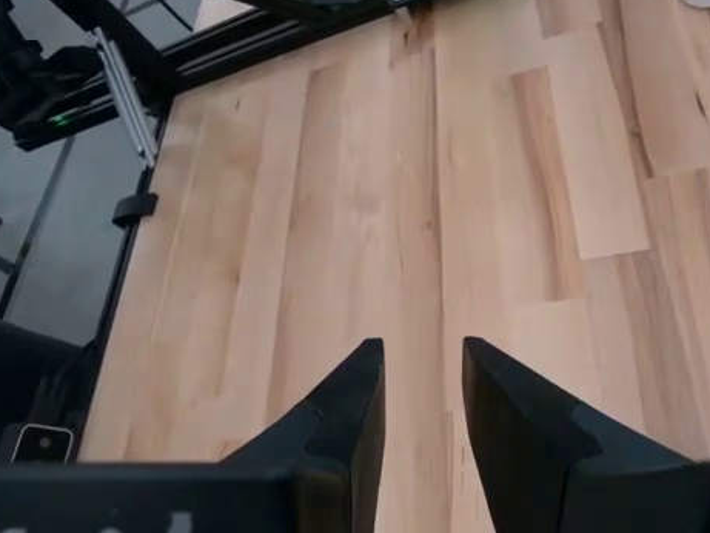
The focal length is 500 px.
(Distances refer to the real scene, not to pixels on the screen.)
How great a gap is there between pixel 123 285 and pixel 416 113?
33.3 centimetres

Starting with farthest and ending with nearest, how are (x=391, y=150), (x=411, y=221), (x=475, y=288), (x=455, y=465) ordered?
(x=391, y=150) → (x=411, y=221) → (x=475, y=288) → (x=455, y=465)

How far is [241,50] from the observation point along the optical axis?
569 millimetres

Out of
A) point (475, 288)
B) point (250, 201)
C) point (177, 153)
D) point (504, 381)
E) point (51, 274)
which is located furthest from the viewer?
point (51, 274)

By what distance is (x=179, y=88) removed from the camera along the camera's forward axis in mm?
613

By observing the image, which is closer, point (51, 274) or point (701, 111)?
point (701, 111)

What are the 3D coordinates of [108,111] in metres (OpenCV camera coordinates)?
(-0.313, -0.197, 0.652)

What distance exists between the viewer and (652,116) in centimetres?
33.4

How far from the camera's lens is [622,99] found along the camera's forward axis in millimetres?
349

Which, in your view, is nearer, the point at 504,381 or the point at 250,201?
the point at 504,381

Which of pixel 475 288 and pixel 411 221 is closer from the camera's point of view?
pixel 475 288

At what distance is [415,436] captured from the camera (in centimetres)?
31.8

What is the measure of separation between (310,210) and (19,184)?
102.39 inches

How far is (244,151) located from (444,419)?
33.9cm

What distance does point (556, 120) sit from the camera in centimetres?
36.7

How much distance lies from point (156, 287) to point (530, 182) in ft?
1.157

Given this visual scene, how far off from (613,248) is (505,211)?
77mm

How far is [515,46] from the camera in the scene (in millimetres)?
414

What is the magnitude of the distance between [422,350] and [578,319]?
0.102 meters

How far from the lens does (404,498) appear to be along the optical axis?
30.5 cm

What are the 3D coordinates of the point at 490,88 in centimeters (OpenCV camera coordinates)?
(11.2, -14.7, 40.7)

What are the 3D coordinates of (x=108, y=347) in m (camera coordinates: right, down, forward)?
(-0.233, 0.077, 0.484)

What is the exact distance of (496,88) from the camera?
40.5 cm
